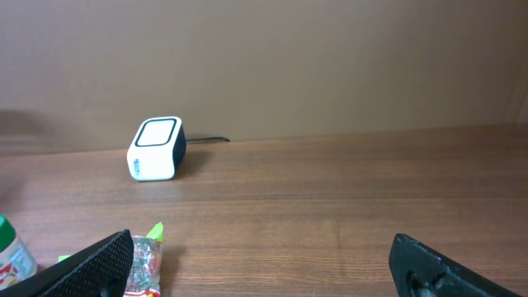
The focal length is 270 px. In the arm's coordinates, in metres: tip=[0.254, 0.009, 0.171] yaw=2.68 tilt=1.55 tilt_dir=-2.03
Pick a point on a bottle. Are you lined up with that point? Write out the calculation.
Bottle: pixel (17, 261)
Where the gripper would land if lowered vertically: below the picture
Offset right in the picture ≈ -0.294 m
Offset up in the picture ≈ 0.146 m
Picture right, in the arm's axes = (cos(yaw), sin(yaw)) = (cos(2.68), sin(2.68)) = (-0.895, 0.445)
Picture up, in the arm's axes = (-sin(yaw), cos(yaw)) = (-0.445, -0.895)
Move = offset right × picture right + offset up × picture up = -0.294 × (-0.895, 0.445) + 0.146 × (-0.445, -0.895) = (0.198, -0.261) m
Target = tip + move = (0.254, 0.009) + (0.198, -0.261) = (0.452, -0.252) m
Distance to move = √(0.198² + (-0.261)²) = 0.328 m
Lined up (within 0.02 m)? 0.328 ≥ 0.02, so no
